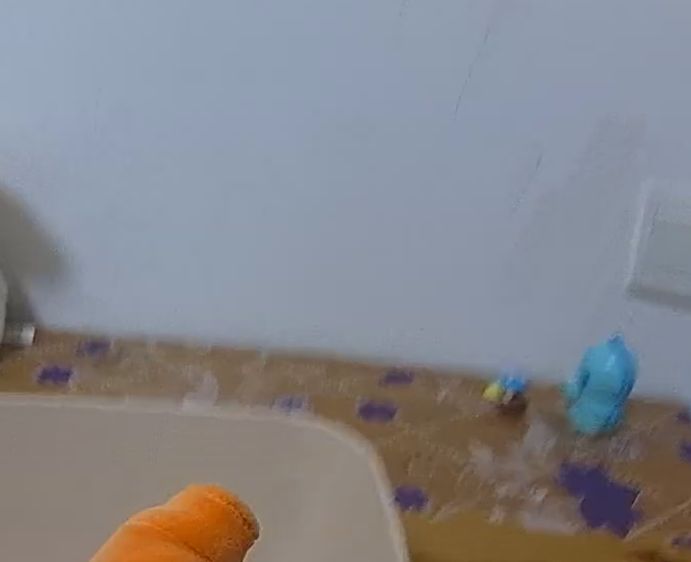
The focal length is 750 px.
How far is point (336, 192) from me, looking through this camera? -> 59.1 centimeters
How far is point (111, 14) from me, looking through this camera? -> 54.9 centimeters
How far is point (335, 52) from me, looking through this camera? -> 55.3 centimeters
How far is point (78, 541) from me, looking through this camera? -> 32.7 centimeters
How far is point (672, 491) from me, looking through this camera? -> 49.3 centimeters
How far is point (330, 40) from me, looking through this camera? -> 55.0 centimeters
